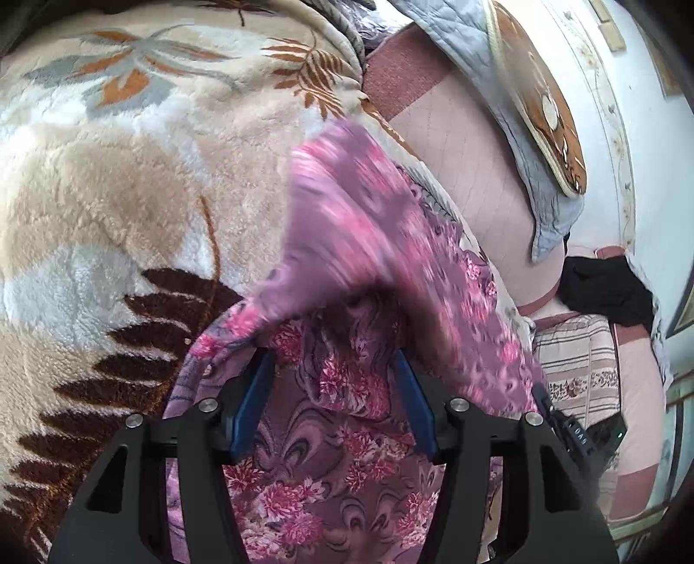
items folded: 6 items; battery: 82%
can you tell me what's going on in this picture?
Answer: a gripper is over a purple floral cloth lying on a fuzzy beige blanket with a leaf pattern, with cushions and other fabrics nearby.
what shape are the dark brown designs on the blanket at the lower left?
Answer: fern-like leaves
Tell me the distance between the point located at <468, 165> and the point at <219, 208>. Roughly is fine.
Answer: 15 inches
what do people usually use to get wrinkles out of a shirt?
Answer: an iron
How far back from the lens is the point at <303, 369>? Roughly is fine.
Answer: 5 inches
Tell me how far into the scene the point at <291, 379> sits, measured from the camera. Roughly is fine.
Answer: 5 inches
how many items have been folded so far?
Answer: 6 items
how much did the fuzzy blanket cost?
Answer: can't tell from the photo
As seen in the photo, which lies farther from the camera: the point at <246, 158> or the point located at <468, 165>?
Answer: The point located at <468, 165>
